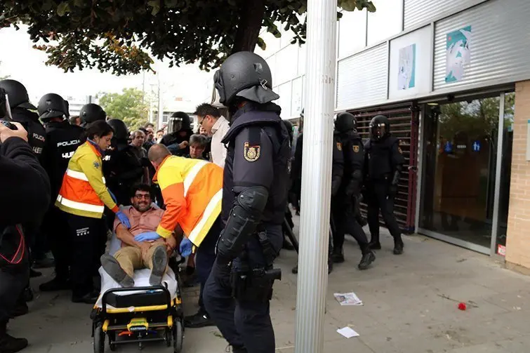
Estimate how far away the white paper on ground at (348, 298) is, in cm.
475.0
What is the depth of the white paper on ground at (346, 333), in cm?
388.7
